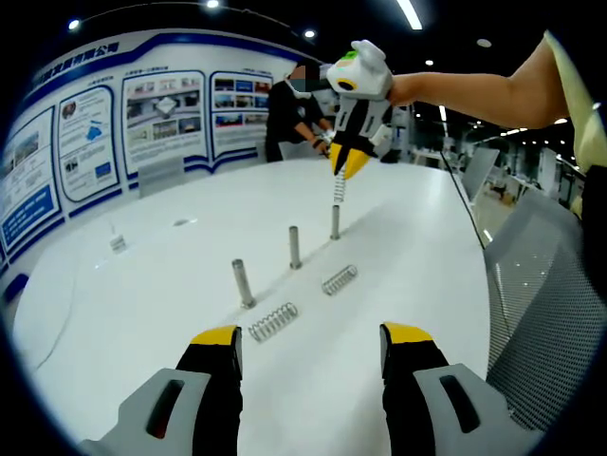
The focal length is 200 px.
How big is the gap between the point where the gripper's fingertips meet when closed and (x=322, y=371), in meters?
0.06

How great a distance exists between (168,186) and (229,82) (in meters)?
1.51

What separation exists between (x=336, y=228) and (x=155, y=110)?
217.1 cm

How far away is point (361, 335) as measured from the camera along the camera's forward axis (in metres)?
0.17

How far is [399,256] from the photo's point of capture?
0.945 ft

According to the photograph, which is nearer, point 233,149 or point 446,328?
point 446,328

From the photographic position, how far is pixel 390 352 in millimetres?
75

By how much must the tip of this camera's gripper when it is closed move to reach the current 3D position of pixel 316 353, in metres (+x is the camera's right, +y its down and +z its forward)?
(0.004, 0.049, 0.041)

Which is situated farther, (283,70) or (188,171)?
(283,70)

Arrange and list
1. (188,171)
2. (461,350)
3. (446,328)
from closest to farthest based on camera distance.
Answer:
(461,350) < (446,328) < (188,171)

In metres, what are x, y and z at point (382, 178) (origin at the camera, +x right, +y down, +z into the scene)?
(0.330, -0.242, 0.816)

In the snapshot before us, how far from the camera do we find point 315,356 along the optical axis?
153mm

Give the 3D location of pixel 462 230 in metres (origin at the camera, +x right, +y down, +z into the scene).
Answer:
(0.358, -0.007, 0.364)

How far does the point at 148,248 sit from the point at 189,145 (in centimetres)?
196.6

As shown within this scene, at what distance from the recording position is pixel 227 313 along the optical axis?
0.644ft

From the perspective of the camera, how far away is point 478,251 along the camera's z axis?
0.28 metres

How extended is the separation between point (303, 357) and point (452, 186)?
996 millimetres

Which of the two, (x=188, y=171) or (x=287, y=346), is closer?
(x=287, y=346)

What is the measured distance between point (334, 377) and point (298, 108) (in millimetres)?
1495

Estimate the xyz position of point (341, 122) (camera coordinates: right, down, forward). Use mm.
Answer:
(53, -170, 271)

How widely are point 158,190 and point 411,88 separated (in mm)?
1698

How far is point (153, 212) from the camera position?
0.51 metres

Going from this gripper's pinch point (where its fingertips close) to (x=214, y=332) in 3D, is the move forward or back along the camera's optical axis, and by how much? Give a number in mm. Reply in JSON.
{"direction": "back", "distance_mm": 29}

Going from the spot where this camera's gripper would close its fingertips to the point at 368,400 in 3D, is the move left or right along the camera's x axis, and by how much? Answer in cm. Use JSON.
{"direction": "right", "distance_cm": 4.4}

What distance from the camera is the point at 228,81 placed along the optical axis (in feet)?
5.71

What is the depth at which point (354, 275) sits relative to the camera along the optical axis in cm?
25.0

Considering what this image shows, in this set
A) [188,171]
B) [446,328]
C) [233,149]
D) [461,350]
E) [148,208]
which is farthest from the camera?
[233,149]
